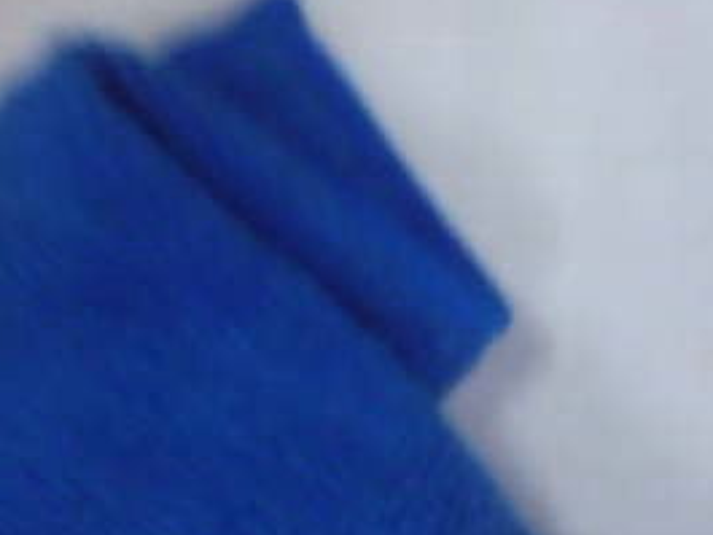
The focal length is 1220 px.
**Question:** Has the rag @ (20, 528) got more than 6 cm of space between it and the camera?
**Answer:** yes

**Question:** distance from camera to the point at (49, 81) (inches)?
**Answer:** 6.2 in

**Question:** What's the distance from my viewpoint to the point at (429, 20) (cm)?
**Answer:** 17.5 cm

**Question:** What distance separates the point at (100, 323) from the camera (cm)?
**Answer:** 15.3 cm

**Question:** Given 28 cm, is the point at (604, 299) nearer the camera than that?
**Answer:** yes

